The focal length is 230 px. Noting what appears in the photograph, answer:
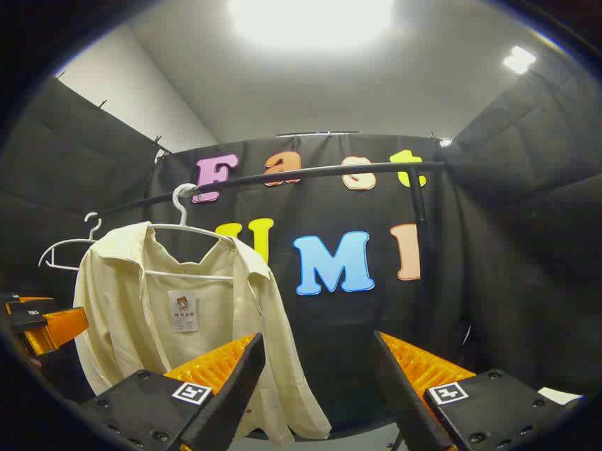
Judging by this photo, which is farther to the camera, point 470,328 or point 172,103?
point 172,103

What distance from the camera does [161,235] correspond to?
1.04 meters

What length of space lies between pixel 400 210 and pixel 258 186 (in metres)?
0.73

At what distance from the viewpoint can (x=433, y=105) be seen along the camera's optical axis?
2.04 m

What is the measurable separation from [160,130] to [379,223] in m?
2.48

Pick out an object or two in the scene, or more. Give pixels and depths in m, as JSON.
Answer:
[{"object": "shirt", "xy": [185, 313], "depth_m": 0.343}]

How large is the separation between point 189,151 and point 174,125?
1460 millimetres

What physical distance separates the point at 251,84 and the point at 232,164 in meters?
1.67

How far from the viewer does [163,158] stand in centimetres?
125.9

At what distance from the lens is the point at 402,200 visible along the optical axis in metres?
1.02

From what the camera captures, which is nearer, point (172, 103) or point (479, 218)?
point (479, 218)

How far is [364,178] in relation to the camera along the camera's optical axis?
3.582 feet

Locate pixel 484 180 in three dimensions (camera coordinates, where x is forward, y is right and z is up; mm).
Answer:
(721, 791, 246)

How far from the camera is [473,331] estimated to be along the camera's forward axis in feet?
2.20

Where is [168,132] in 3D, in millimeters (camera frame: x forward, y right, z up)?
(2070, -1558, 1257)

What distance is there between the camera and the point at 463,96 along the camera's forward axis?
1716 millimetres

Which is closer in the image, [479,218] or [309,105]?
[479,218]

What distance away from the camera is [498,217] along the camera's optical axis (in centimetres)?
64.5
